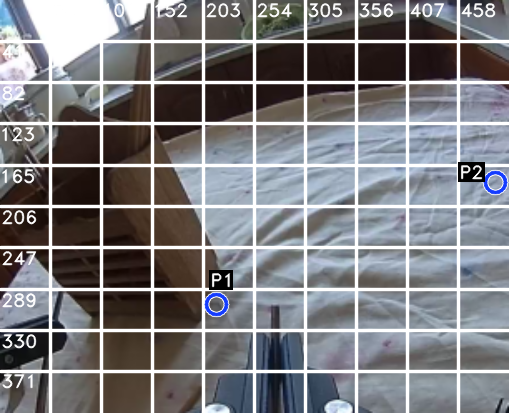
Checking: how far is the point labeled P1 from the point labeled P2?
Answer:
28.0 cm
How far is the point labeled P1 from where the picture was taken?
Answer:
27.9 cm
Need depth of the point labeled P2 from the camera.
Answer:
27.5 cm
